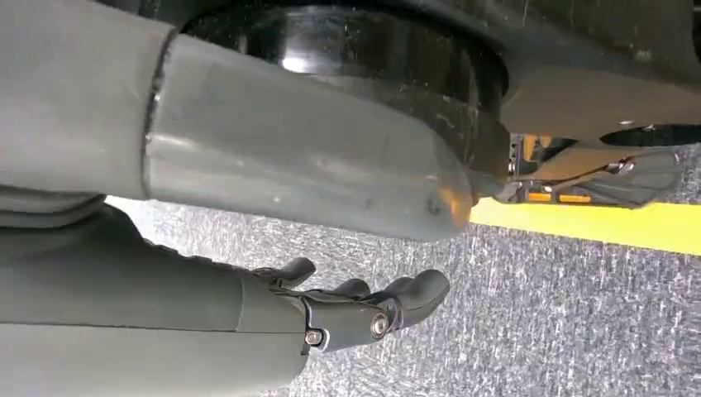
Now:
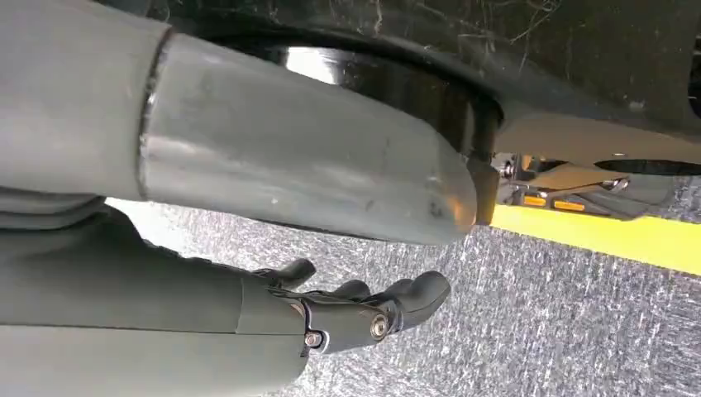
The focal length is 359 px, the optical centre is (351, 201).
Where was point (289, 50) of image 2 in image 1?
[287, 11]
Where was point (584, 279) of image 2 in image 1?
[597, 272]
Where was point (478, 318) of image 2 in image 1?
[493, 321]
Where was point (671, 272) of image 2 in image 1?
[687, 257]
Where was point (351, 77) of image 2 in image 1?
[354, 32]
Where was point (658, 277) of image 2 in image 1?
[674, 263]
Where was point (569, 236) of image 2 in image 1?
[578, 229]
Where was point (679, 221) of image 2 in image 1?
[688, 204]
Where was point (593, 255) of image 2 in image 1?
[605, 246]
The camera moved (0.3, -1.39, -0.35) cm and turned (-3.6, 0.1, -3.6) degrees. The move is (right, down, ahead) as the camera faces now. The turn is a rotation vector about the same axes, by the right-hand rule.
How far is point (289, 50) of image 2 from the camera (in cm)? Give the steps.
Same point in image 1: (287, 11)
Lens distortion: small
With the camera's turn undone = (287, 11) rotated by (3.6, -0.1, 3.6) degrees = (297, -23)
Shift in y = -23 − 50 = -73 px
Pixels from centre = -23 − 201 = -224 px
Depth = (focal length × move down − pixels from centre × move ahead) ÷ shift = (359 × (-1.39) − (-224) × (-0.35)) ÷ (-73) = (-499.01 − 78.4) ÷ (-73) = -577.41 ÷ (-73) = 7.9 cm
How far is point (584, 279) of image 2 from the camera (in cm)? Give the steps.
Same point in image 1: (597, 272)
Lens distortion: small
With the camera's turn undone = (597, 272) rotated by (3.6, -0.1, 3.6) degrees = (589, 264)
Shift in y = 264 − 279 = -15 px
Pixels from centre = 264 − 201 = 63 px
Depth = (focal length × move down − pixels from centre × move ahead) ÷ shift = (359 × (-1.39) − 63 × (-0.35)) ÷ (-15) = (-499.01 − (-22.05)) ÷ (-15) = -476.96 ÷ (-15) = 31.8 cm
